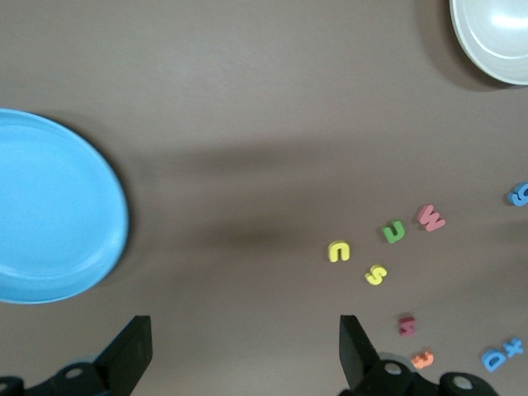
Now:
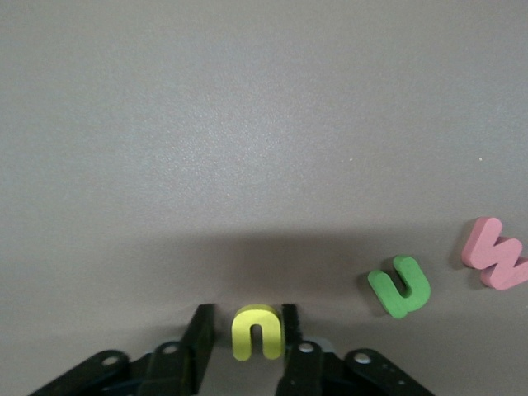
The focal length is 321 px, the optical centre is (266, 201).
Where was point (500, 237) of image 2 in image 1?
[432, 211]
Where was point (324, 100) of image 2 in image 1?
[370, 159]
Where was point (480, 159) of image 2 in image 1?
[428, 181]
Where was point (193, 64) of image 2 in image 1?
[317, 144]
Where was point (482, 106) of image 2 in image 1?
[432, 159]
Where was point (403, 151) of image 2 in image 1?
[399, 179]
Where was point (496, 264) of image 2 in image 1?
[429, 222]
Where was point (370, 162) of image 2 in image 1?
[386, 183]
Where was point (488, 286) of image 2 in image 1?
[425, 229]
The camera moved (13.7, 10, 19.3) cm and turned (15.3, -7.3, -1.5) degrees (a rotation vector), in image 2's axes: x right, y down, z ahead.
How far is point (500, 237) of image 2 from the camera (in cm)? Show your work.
In image 1: (432, 211)
Lens distortion: small
Without the rotation = (432, 211) rotated by (-15.3, 7.3, 1.5) degrees = (497, 310)
Disparity in y = 310 − 237 = 73 px
Pixels from centre = 310 − 201 = 109 px
Depth = (focal length × move down − pixels from centre × move ahead) / disparity = (321 × 10 − 109 × 19.3) / 73 = (3210 − 2103.7) / 73 = 1106.3 / 73 = 15.2 cm
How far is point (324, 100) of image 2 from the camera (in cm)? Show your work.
In image 1: (370, 159)
Lens distortion: small
Without the rotation = (370, 159) rotated by (-15.3, 7.3, 1.5) degrees = (418, 249)
Disparity in y = 249 − 100 = 149 px
Pixels from centre = 249 − 201 = 48 px
Depth = (focal length × move down − pixels from centre × move ahead) / disparity = (321 × 10 − 48 × 19.3) / 149 = (3210 − 926.4) / 149 = 2283.6 / 149 = 15.3 cm
